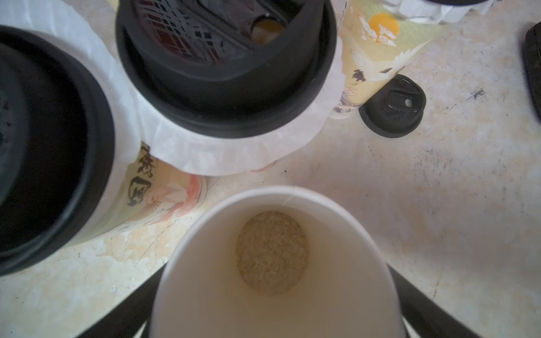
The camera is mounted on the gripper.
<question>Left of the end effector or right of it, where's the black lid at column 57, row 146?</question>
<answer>Left.</answer>
